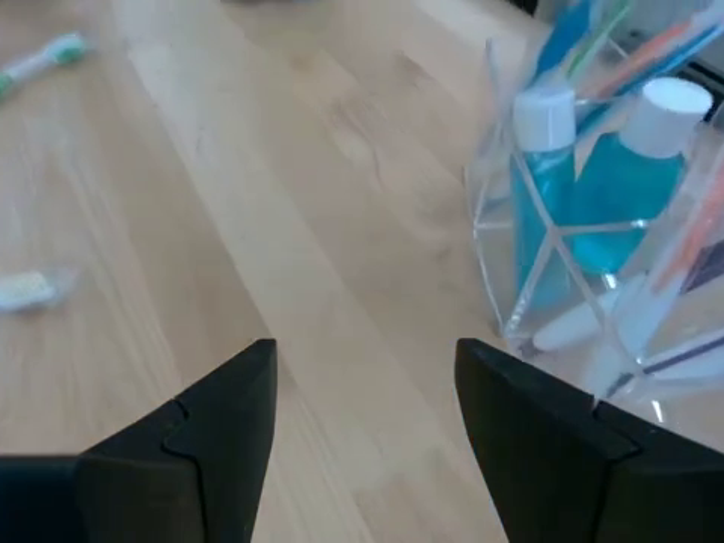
[INFO] end effector approach distance the cap at x=673, y=104: 0.07 metres
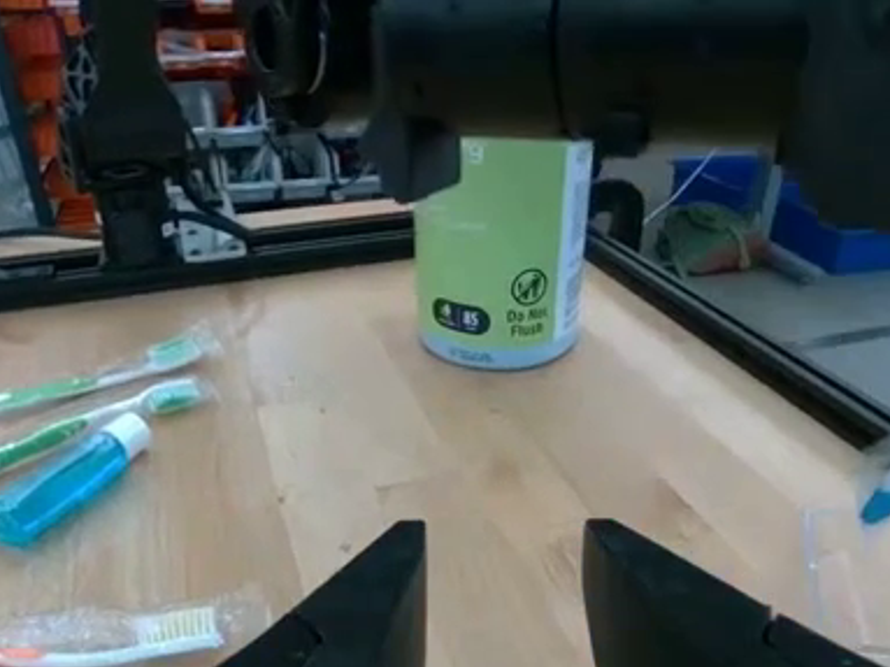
[INFO] end effector approach distance the toothbrush at x=173, y=396: 0.32 metres
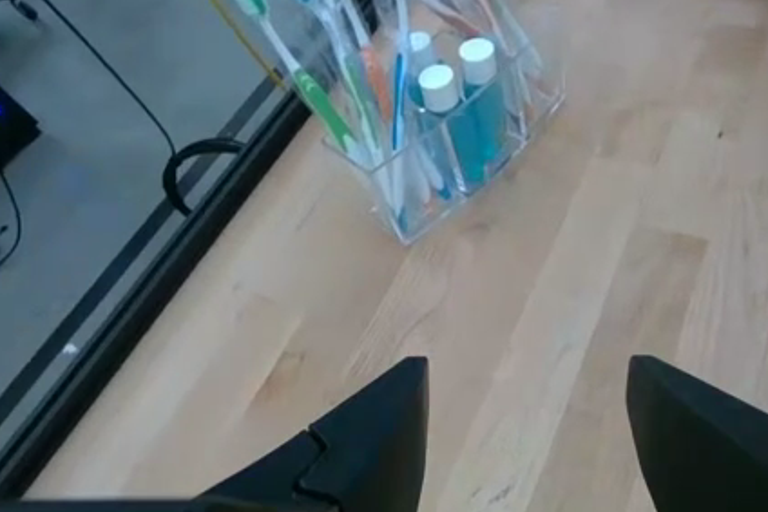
[INFO] end effector approach distance the cap at x=439, y=85: 0.28 metres
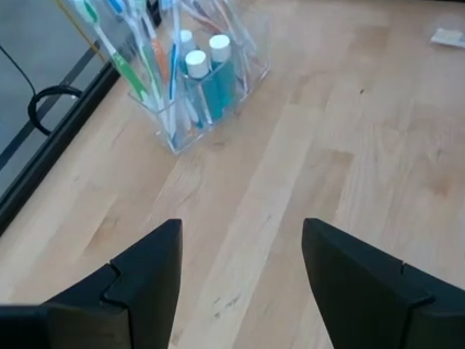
[INFO] end effector approach distance the toothbrush at x=84, y=7: 0.26 metres
